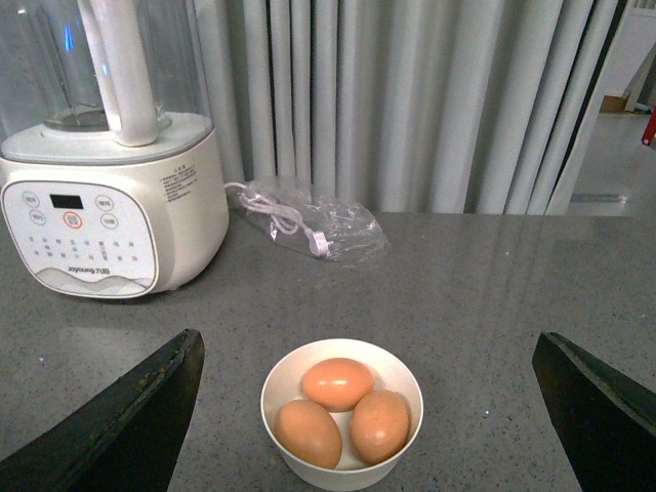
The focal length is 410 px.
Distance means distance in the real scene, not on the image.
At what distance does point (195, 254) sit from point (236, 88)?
29.4 cm

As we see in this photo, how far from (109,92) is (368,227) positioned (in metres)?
0.34

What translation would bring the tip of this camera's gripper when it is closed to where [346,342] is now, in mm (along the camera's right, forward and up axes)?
(8, 250, -56)

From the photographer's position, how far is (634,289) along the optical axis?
19.82 inches

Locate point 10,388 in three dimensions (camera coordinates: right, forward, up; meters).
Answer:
(-0.282, 0.358, -0.122)

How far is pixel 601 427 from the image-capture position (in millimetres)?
78

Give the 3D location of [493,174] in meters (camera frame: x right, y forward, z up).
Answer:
(0.275, 0.680, 0.128)

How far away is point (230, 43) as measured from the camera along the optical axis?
571 mm

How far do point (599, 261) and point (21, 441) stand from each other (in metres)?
0.67

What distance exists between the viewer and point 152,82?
0.38 meters

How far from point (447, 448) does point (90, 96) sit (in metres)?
0.46

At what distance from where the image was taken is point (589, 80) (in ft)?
1.90

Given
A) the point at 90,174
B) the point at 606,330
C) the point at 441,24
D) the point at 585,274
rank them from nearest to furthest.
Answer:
the point at 90,174 < the point at 606,330 < the point at 585,274 < the point at 441,24

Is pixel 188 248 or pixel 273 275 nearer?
pixel 188 248

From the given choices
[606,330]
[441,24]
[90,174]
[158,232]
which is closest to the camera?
[90,174]

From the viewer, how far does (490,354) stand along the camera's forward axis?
1.327ft

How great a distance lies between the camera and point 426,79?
0.61 metres

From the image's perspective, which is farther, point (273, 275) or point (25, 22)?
point (273, 275)

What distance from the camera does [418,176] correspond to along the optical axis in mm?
699

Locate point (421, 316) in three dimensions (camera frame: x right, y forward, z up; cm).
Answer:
(10.3, 45.4, -7.2)

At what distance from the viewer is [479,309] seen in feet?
1.53

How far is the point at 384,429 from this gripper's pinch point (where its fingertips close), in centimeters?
20.8

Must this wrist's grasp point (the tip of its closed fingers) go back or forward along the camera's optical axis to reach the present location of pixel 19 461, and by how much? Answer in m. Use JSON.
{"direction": "back", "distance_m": 0.040}

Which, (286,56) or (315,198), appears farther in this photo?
(315,198)

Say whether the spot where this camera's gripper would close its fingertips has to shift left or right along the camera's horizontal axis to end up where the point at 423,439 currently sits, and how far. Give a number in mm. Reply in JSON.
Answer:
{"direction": "right", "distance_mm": 68}

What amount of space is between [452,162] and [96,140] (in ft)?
1.67

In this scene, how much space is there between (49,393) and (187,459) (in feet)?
0.49
